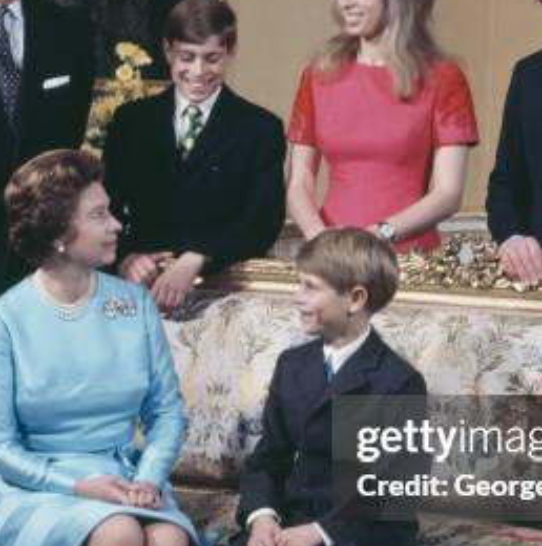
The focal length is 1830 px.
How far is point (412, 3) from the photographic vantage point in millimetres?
4481

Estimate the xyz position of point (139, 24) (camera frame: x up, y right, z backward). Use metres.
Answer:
(0.91, -0.48, -6.68)

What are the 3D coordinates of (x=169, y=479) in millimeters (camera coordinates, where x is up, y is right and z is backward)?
(-481, -237, -4253)

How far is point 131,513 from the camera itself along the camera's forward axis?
12.6ft

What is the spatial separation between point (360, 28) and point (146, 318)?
951mm

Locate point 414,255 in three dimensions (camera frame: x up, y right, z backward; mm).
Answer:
(45, 357, -4554)

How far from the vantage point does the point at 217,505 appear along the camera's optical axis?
4.38m

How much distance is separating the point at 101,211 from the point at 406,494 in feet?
2.94

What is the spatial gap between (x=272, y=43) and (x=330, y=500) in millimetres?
3631

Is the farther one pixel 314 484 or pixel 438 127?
pixel 438 127

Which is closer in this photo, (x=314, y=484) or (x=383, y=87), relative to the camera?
(x=314, y=484)

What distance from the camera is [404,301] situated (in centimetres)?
452

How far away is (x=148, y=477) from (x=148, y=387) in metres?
0.23

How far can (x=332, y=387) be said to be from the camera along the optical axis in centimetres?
385

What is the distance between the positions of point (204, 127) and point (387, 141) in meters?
0.46

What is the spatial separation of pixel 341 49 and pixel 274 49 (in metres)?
2.63

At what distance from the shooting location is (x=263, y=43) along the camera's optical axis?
23.6 feet

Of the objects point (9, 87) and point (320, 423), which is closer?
point (320, 423)

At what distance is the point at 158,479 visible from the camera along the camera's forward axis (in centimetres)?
401

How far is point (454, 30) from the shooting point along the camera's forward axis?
25.5 ft

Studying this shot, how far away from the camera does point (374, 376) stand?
12.6 feet
